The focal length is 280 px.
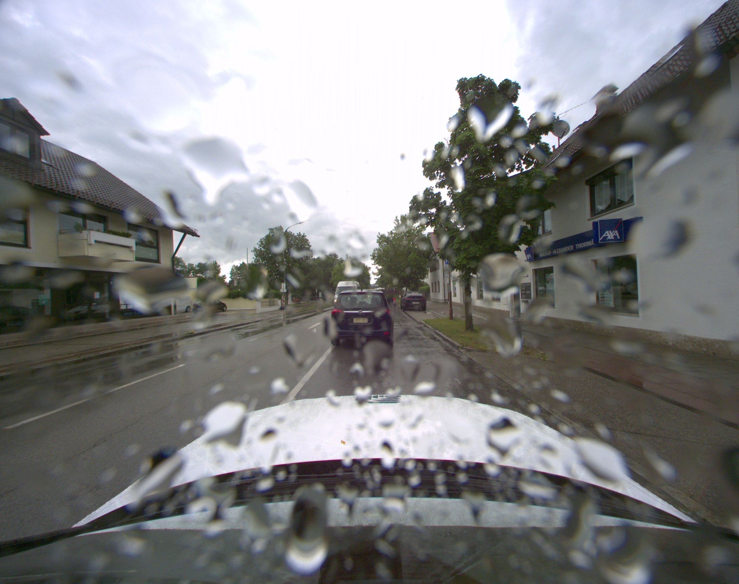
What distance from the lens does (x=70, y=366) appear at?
23.3 ft

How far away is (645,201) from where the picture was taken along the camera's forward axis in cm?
682

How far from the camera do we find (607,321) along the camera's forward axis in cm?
820

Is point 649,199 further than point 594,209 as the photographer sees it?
No

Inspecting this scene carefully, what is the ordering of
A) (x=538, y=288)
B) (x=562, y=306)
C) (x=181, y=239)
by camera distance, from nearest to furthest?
(x=562, y=306) → (x=538, y=288) → (x=181, y=239)

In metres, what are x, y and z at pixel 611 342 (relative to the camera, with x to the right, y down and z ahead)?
(6.34, 1.37, 7.38)

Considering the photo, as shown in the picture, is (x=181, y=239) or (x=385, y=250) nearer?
(x=181, y=239)

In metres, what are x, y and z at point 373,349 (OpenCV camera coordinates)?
(-0.03, 1.52, 7.24)

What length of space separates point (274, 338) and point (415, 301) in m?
14.4

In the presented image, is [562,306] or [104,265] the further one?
[104,265]

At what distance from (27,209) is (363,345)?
1550cm

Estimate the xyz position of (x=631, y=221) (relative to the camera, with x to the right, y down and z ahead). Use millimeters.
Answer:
(6570, -1724, 7064)

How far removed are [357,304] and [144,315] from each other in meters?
16.5

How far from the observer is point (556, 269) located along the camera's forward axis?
10.6 m

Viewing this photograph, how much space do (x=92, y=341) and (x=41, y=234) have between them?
221 inches

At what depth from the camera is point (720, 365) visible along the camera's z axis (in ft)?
17.1

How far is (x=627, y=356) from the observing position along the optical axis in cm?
579

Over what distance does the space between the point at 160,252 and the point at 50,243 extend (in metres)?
5.93

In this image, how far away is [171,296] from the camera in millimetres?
18849

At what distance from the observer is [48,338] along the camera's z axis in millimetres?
10714

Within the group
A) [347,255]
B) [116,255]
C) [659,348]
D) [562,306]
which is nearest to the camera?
[659,348]

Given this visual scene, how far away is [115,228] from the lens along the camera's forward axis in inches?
595

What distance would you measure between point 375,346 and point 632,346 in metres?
6.53
